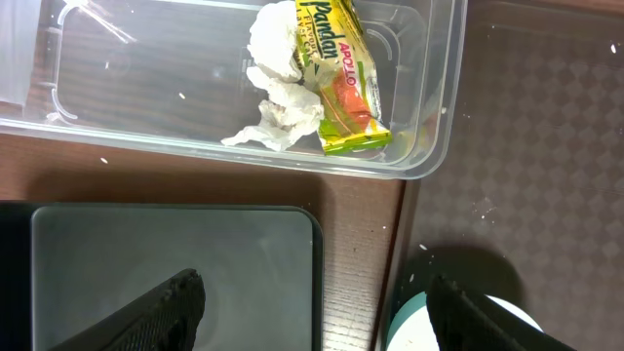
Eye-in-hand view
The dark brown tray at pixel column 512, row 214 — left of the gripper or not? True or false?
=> false
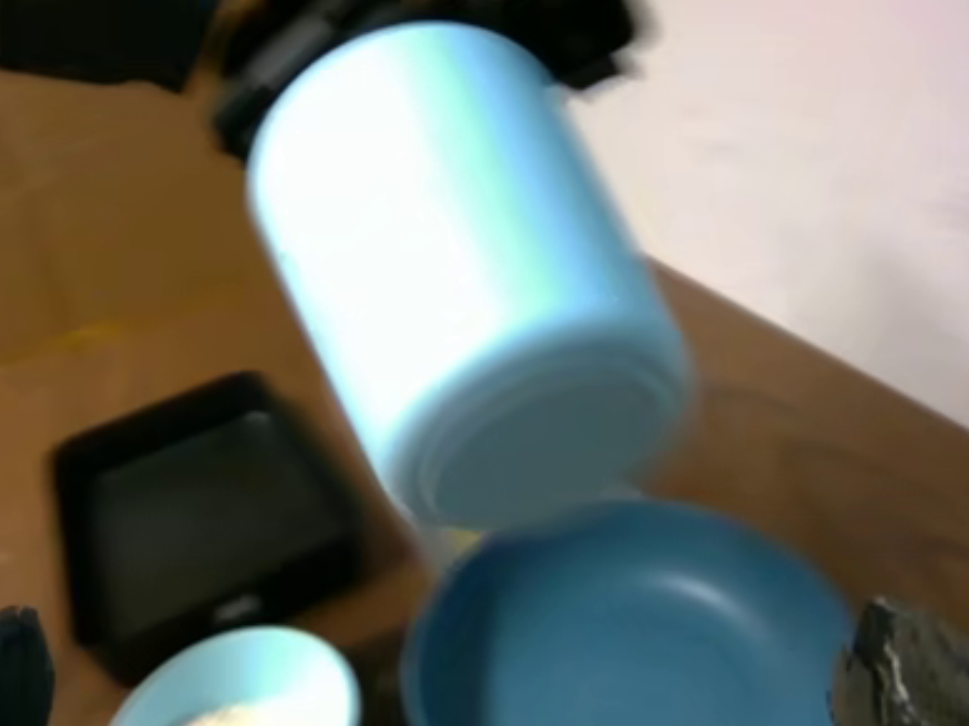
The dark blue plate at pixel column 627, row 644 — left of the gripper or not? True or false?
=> false
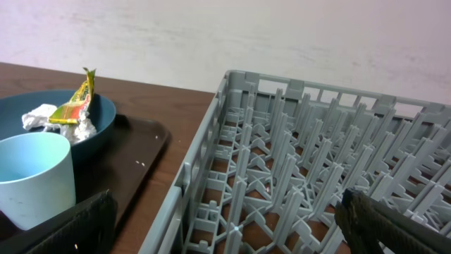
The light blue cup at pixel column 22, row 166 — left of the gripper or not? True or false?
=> true
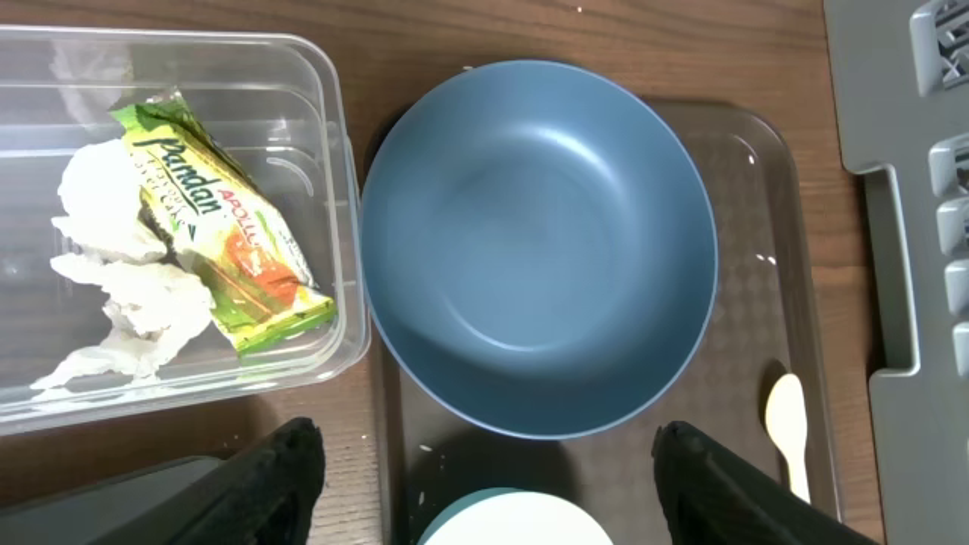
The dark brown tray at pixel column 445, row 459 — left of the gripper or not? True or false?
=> true
